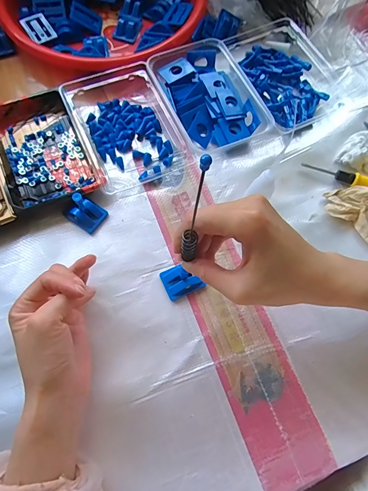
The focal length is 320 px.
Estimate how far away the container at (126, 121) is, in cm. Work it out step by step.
Endpoints: (110, 70), (162, 188)
True span: about 16.6 cm
Apparent span = sqrt((162 - 110)^2 + (188 - 70)^2) = 129 px
Distance = focal length * true span / apparent span = 320 * 16.6 / 129 = 41.2 cm
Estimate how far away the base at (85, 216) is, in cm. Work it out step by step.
Endpoints: (71, 196), (105, 220)
True span: about 4.7 cm
Apparent span = sqrt((105 - 71)^2 + (220 - 196)^2) = 42 px
Distance = focal length * true span / apparent span = 320 * 4.7 / 42 = 35.8 cm
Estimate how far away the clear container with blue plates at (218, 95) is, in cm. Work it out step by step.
Endpoints: (181, 46), (238, 144)
True span: about 15.0 cm
Apparent span = sqrt((238 - 181)^2 + (144 - 46)^2) = 113 px
Distance = focal length * true span / apparent span = 320 * 15.0 / 113 = 42.5 cm
